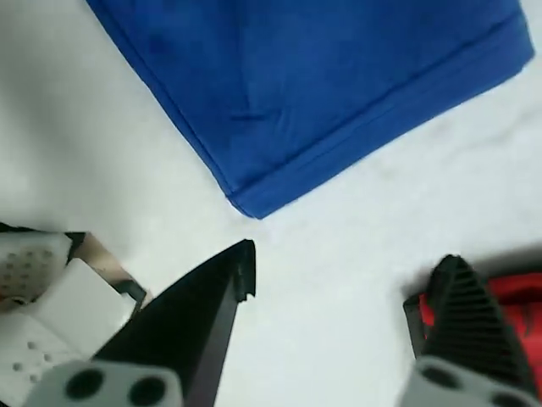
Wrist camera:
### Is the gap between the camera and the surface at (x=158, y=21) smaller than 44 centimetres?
yep

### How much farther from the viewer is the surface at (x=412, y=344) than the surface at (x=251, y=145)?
about 4.5 centimetres

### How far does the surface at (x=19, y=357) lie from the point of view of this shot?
about 18.7 centimetres

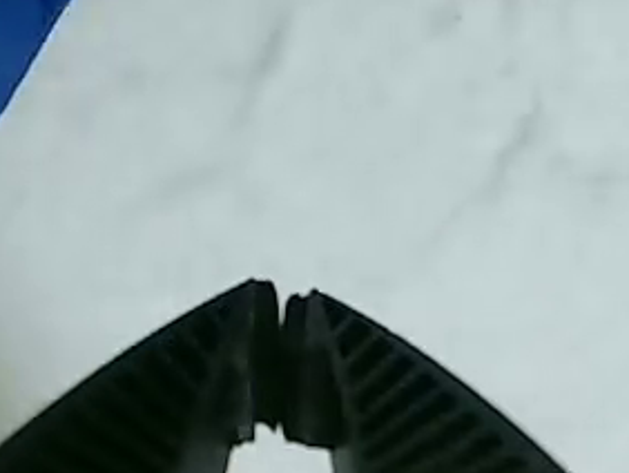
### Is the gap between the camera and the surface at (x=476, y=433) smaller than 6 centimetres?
nope

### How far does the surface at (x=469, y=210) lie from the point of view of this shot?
about 24.0 centimetres

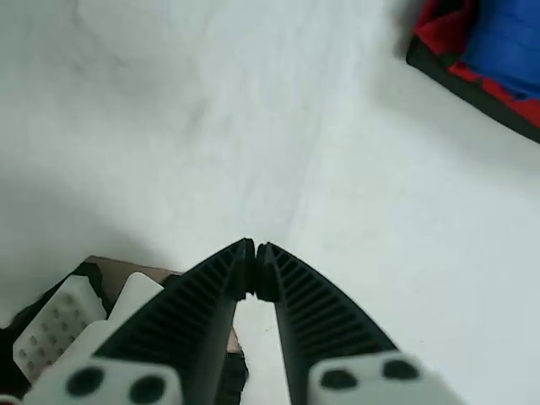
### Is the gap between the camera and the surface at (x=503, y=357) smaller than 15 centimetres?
nope

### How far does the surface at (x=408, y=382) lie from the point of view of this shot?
about 7.2 centimetres

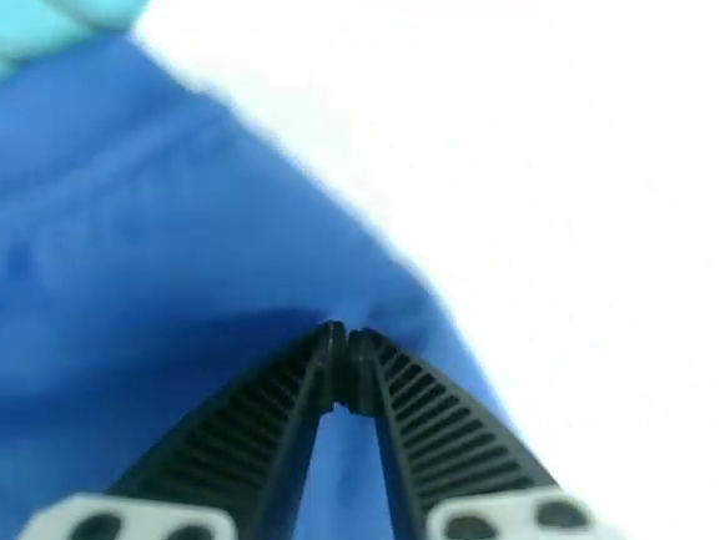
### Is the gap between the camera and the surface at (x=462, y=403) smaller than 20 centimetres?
yep

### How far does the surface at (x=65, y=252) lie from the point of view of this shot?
about 13.7 centimetres

